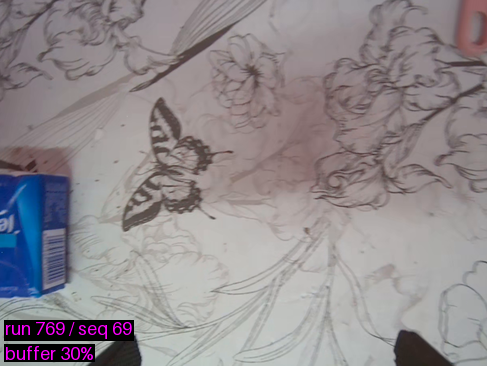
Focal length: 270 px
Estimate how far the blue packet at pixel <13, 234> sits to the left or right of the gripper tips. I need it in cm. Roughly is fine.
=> 16 cm to the left
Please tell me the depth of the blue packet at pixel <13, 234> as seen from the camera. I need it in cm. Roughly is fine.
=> 17 cm
